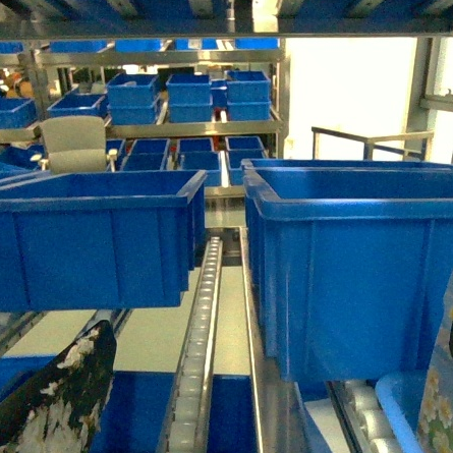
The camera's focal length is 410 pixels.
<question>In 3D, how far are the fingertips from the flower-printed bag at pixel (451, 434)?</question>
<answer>about 24.5 cm</answer>
